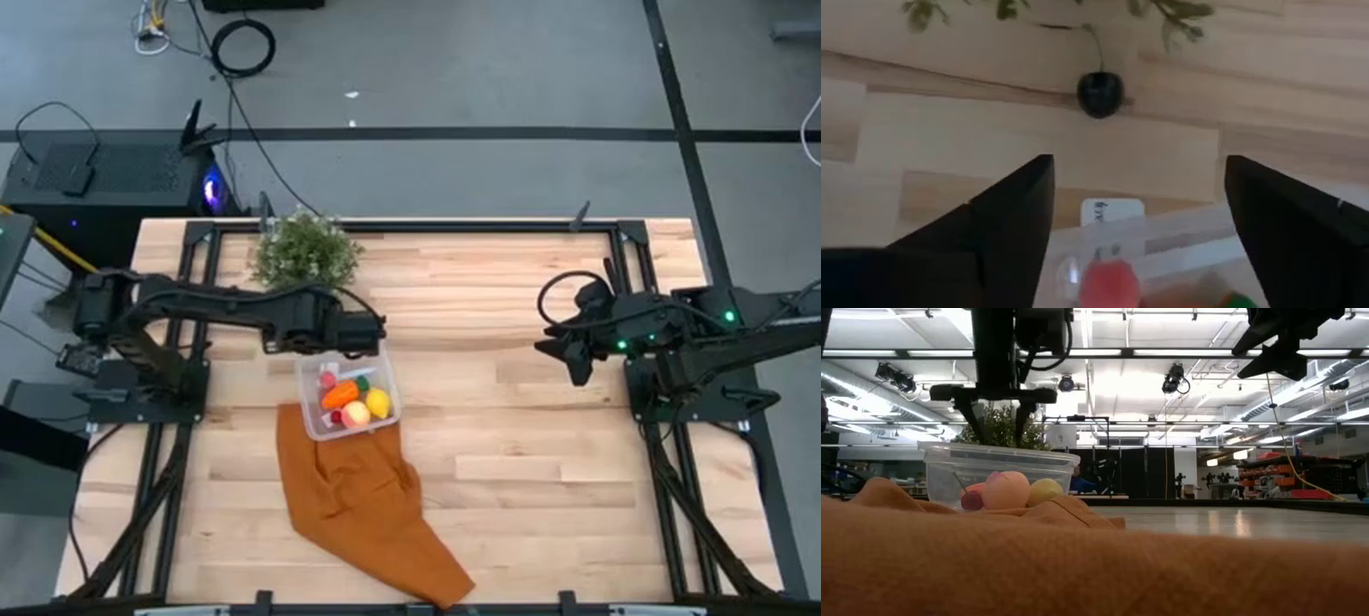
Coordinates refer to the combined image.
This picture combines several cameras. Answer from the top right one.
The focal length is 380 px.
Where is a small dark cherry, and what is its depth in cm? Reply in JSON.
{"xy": [1100, 92], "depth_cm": 20.2}
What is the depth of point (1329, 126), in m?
0.22
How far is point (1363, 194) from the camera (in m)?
0.22
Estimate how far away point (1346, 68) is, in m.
0.22
